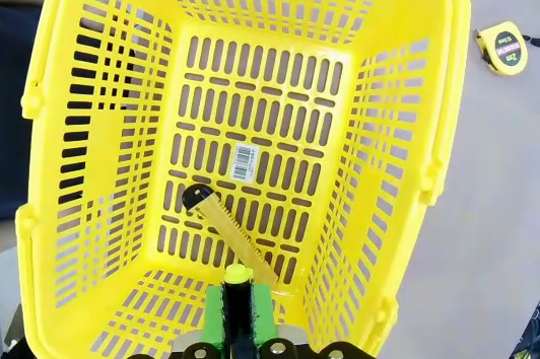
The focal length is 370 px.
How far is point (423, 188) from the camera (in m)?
0.19
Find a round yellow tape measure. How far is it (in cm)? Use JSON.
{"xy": [501, 48], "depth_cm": 29.4}
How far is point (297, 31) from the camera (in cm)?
32.2
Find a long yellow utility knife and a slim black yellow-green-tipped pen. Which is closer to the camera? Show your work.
Long yellow utility knife: at (230, 240), depth: about 40.0 cm
Slim black yellow-green-tipped pen: at (238, 276), depth: about 14.3 cm
Depths: 14.3 < 40.0
Answer: slim black yellow-green-tipped pen
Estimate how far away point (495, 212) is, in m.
0.35
